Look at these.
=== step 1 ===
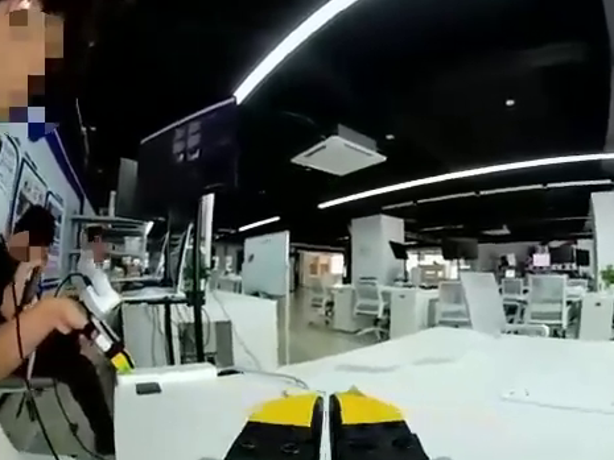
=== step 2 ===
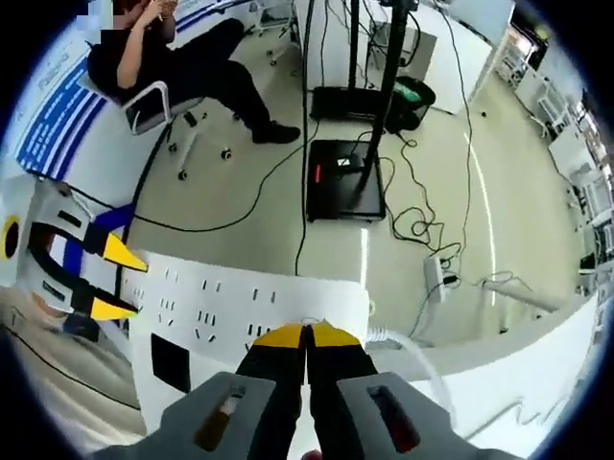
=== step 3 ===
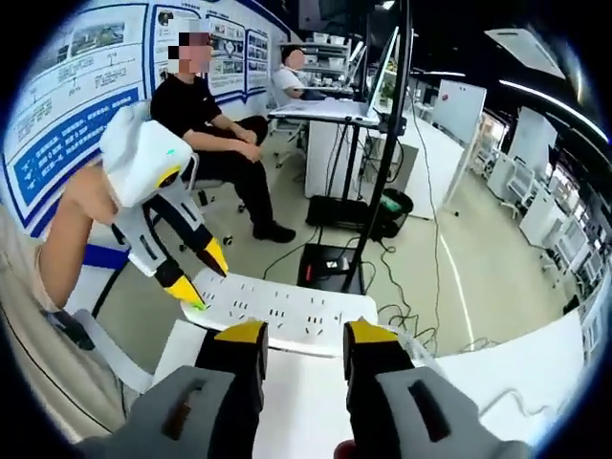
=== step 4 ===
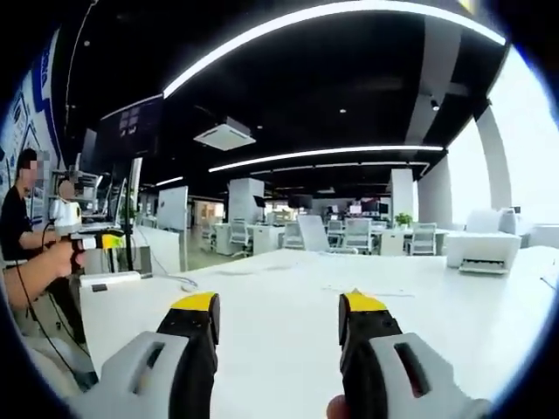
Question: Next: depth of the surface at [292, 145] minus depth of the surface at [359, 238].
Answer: 1.3 metres, approximately.

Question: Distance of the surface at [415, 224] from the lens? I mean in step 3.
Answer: That's 1.5 metres.

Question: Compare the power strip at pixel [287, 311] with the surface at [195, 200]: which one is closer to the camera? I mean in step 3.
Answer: The power strip at pixel [287, 311].

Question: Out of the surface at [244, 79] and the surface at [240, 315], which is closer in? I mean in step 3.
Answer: The surface at [240, 315] is closer.

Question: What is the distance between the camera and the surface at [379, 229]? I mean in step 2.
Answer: It's roughly 0.9 metres from the lens.

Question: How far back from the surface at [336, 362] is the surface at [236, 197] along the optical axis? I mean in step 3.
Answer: Something like 1.5 metres.

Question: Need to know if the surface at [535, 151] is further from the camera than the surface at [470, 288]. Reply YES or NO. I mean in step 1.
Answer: YES

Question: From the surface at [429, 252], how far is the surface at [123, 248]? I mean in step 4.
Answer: About 4.1 metres, straight-line.

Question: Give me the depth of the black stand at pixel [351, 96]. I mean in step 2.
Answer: 1.1 metres from the camera.

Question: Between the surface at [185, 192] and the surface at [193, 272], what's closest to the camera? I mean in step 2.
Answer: The surface at [193, 272], it seems.

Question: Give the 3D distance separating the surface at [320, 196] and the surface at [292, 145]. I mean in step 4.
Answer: About 1.9 metres.

